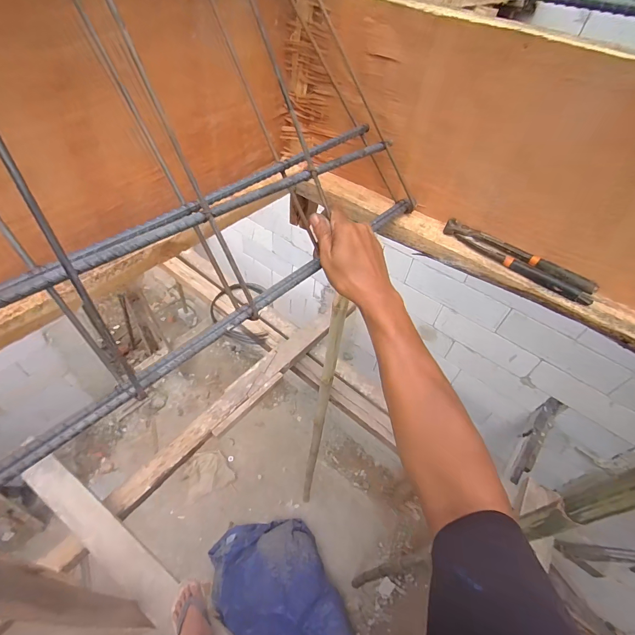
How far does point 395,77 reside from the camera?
46.9 cm

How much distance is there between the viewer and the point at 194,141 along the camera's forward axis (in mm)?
491

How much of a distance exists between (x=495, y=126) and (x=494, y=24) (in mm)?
103

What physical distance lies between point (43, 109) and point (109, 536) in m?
1.402

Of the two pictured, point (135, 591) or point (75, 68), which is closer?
point (75, 68)

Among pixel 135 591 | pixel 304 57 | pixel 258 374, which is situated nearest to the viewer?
pixel 304 57

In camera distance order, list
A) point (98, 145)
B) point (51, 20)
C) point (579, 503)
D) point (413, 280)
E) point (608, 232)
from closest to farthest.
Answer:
point (51, 20) < point (98, 145) < point (608, 232) < point (579, 503) < point (413, 280)

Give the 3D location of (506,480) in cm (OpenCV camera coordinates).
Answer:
(93.2, 80.5, 169.8)

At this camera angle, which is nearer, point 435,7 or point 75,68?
point 75,68

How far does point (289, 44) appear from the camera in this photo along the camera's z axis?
0.533 meters

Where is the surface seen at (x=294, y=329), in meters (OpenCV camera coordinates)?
(-0.137, 0.072, 2.017)

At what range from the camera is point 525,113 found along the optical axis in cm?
40.9

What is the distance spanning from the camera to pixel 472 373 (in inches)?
82.76

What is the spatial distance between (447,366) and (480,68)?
200.3 cm

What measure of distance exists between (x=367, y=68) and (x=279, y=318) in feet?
5.610

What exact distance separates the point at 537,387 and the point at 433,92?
194.4 centimetres

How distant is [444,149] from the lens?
1.627 ft

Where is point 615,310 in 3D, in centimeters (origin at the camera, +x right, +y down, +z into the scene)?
(39.8, -0.9, 46.0)

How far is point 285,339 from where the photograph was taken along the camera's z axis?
78.10 inches

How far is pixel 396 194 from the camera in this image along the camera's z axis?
1.933 ft

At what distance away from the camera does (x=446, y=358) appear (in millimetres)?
2196

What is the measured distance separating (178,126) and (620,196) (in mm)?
565

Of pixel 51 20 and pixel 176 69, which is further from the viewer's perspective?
pixel 176 69
